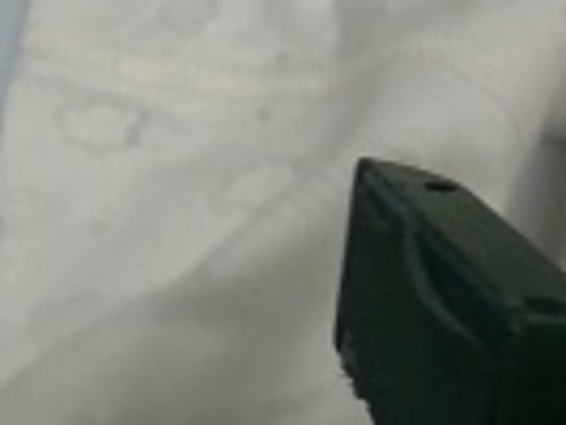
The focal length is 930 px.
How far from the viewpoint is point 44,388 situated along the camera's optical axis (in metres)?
0.151

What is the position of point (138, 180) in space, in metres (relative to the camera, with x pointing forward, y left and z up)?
(0.175, 0.028, 0.006)

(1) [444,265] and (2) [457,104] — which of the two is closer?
(1) [444,265]

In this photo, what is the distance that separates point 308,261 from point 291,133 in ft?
0.095

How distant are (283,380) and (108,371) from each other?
0.096 ft

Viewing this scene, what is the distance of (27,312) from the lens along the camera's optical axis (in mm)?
160

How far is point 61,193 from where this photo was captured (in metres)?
0.175

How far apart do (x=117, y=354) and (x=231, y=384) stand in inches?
0.80

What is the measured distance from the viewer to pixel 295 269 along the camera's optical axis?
16.2cm

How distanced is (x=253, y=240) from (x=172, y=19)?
0.200ft

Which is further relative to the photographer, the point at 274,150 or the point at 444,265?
the point at 274,150

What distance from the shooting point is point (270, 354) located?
154 mm

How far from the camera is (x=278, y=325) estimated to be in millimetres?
157

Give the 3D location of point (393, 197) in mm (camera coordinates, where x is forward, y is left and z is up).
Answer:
(102, -11, 1)

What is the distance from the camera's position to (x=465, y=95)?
6.86 inches

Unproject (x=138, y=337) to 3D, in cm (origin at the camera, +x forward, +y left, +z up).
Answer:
(15.7, 2.5, -2.2)

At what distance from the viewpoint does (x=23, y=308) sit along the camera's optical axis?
160mm

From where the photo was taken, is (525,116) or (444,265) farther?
(525,116)

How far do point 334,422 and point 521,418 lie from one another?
7.0 cm

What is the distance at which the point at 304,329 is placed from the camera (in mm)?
156

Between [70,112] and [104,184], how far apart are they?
0.021 metres
